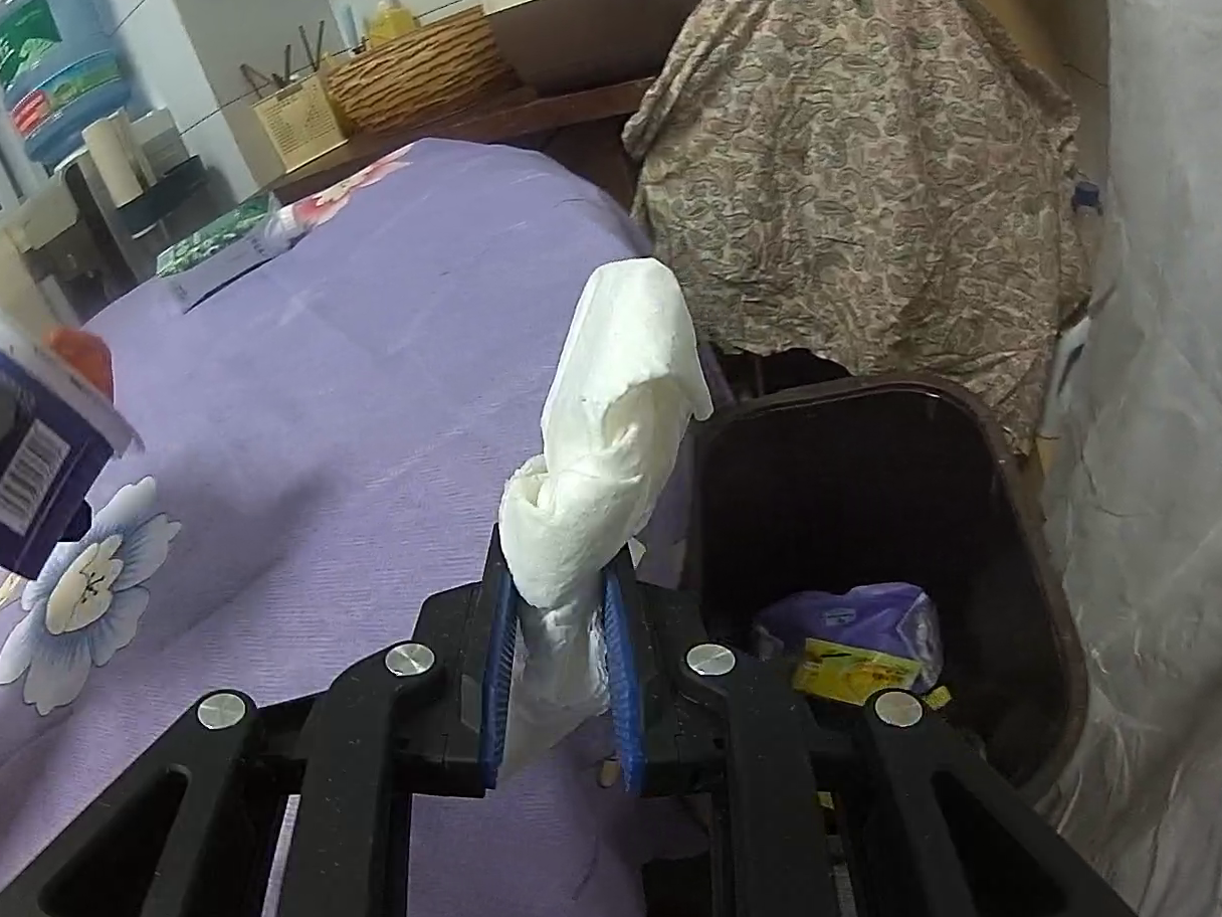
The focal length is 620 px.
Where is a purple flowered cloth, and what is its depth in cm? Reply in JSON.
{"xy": [341, 413], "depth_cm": 24.7}
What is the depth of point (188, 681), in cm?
15.6
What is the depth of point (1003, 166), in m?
0.532
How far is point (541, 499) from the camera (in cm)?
9.1
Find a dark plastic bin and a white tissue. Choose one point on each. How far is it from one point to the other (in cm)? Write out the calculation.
Dark plastic bin: pixel (837, 487), depth: about 42.3 cm
White tissue: pixel (631, 386), depth: about 8.6 cm
Offset in the image plane: about 21.2 cm
Depth offset = 42.3 - 8.6 = 33.7 cm
Distance = sqrt(offset in the image plane^2 + depth offset^2) = sqrt(21.2^2 + 33.7^2) = 39.8 cm
